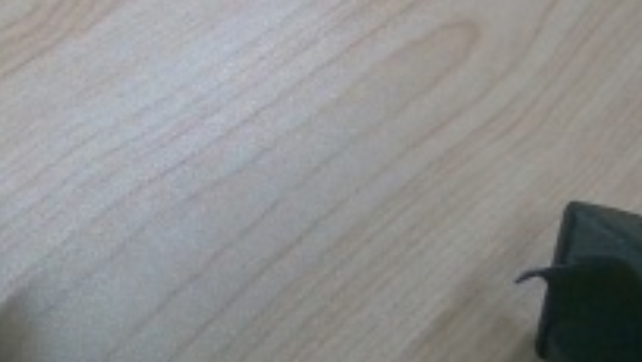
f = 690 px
**Question:** Quick one: depth of the surface at x=599, y=20?
(1) 1.5 inches
(2) 5.5 inches
(3) 0.8 inches
(4) 2.9 inches
**Answer:** 2

**Question:** Find the distance between the surface at x=256, y=140 and the camera.
(1) 3.0 inches
(2) 7.0 inches
(3) 4.6 inches
**Answer:** 3

**Question:** What distance separates the surface at x=391, y=108 from the camera?
(1) 4.8 inches
(2) 9.2 inches
(3) 1.4 inches
(4) 2.6 inches
**Answer:** 1

**Question:** Estimate the distance that separates the surface at x=7, y=294 and the surface at x=269, y=184.
(1) 3.1 inches
(2) 1.0 inches
(3) 1.8 inches
(4) 5.5 inches
**Answer:** 3

**Question:** Could you tell me how far apart the surface at x=599, y=20 and the surface at x=121, y=218 really are?
(1) 3.8 inches
(2) 2.4 inches
(3) 1.5 inches
**Answer:** 1

**Question:** How much distance separates the camera from the surface at x=467, y=124?
(1) 4.9 inches
(2) 7.0 inches
**Answer:** 1

**Question:** From the camera, how far is the surface at x=7, y=294?
(1) 6.0 inches
(2) 9.5 inches
(3) 3.8 inches
**Answer:** 3

**Question:** Depth of the surface at x=121, y=218 from the viewer?
(1) 2.1 inches
(2) 16.5 inches
(3) 4.1 inches
(4) 8.3 inches
**Answer:** 3

